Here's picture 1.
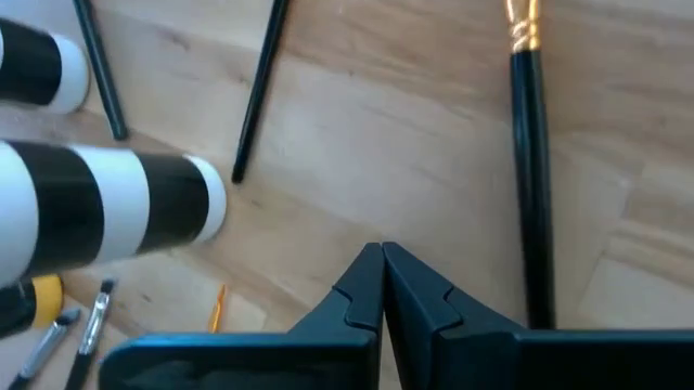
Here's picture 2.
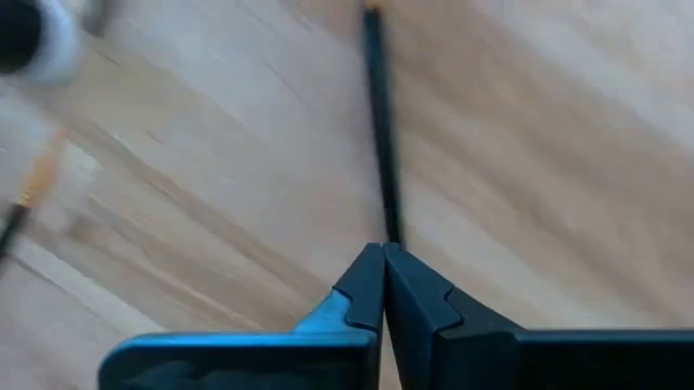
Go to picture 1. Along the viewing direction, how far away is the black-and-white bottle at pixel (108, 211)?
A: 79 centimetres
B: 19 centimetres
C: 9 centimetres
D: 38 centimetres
C
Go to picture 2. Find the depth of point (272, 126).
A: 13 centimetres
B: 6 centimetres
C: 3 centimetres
A
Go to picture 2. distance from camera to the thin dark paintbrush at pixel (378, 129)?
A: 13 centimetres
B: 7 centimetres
A
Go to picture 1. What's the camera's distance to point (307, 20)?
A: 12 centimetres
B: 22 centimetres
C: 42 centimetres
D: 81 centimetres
A
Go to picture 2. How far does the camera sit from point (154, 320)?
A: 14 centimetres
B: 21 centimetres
A
